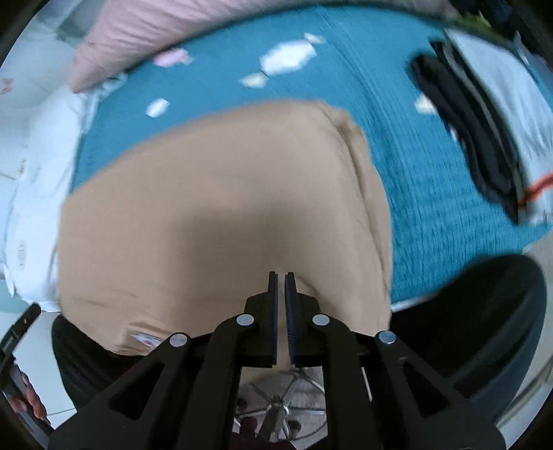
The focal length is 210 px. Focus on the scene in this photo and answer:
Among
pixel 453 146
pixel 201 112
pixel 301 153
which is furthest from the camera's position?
pixel 201 112

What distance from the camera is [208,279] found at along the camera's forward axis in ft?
0.513

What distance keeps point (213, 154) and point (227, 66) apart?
0.777 ft

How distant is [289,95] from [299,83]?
0.028 m

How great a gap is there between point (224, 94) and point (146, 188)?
0.611ft

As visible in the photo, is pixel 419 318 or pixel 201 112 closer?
pixel 419 318

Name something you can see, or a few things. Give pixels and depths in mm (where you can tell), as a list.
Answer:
- folded tan garment [225,208]
- teal textured bedspread [415,166]: 196 mm

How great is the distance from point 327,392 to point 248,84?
33.1 centimetres

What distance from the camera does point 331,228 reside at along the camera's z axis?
144mm

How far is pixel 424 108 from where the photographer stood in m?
0.203

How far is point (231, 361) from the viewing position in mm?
58

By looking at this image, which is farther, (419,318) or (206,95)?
(206,95)

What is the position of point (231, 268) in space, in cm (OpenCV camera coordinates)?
(-3.4, 3.2, 15.3)

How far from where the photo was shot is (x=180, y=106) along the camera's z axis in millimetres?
277

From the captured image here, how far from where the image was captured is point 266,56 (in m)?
0.265

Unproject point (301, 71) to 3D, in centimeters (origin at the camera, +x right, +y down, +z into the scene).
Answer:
(3.4, -22.0, 24.6)

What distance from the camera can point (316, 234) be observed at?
14.3 centimetres

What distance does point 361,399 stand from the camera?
40 millimetres
